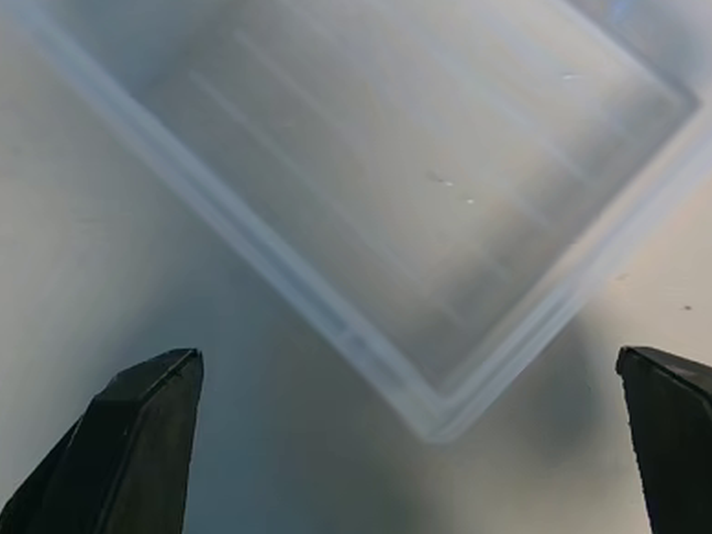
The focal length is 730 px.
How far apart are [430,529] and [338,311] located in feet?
0.151

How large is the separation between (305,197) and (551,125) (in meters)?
0.054

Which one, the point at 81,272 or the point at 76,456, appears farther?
the point at 81,272

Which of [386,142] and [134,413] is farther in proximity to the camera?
[386,142]

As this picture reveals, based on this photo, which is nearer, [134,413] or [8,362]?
[134,413]

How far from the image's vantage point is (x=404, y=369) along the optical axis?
5.55 inches

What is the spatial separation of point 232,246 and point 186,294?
14 mm

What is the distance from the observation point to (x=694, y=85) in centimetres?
15.4

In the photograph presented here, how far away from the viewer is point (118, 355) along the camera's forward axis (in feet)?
0.473

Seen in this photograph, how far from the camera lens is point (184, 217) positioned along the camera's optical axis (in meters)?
0.153

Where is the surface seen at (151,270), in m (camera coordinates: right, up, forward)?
(-0.042, -0.001, 0.149)

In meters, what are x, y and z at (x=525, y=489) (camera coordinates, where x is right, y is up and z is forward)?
(0.032, -0.042, 0.133)

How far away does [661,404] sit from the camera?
0.107 metres

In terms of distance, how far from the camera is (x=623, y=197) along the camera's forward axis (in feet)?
0.486

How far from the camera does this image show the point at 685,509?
0.320 ft

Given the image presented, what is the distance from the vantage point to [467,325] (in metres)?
0.142

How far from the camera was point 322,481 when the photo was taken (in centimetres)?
13.7

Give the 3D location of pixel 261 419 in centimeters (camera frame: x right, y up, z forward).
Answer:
(-1.9, -3.0, 14.1)

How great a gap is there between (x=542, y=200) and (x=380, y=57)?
0.157ft

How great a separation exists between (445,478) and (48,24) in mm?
133

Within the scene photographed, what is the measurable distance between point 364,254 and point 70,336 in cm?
6.2
